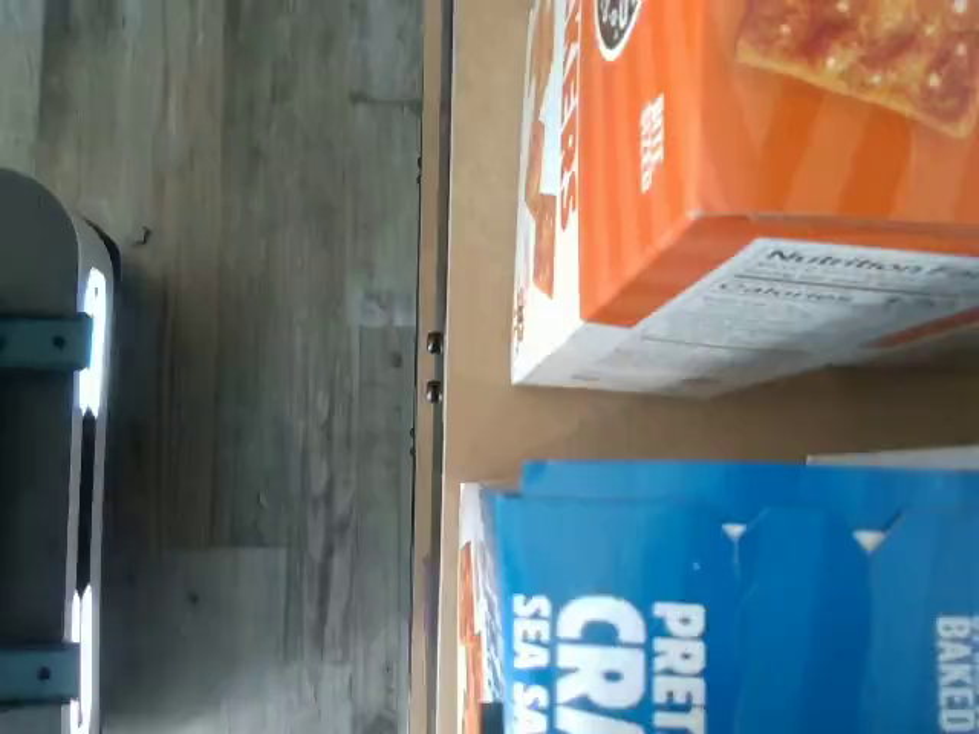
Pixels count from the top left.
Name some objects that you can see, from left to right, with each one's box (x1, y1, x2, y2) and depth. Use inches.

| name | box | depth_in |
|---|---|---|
| gray metal machine | [0, 170, 118, 734] | 27.3 |
| orange cracker box | [512, 0, 979, 396] | 4.8 |

